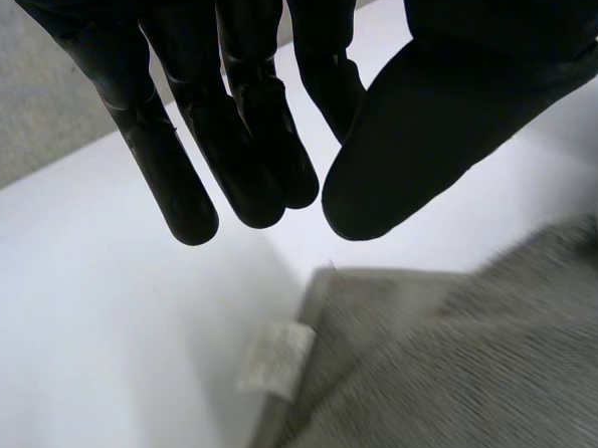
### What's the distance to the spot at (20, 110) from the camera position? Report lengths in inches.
about 21.8 inches

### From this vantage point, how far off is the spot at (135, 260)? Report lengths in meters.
about 0.426 meters

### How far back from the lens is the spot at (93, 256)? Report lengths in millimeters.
about 440 millimeters

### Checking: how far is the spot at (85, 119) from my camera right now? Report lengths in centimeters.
about 59.7 centimeters

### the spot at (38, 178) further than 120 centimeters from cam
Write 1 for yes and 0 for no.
0

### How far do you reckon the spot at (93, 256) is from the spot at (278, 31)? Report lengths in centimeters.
about 47.7 centimeters

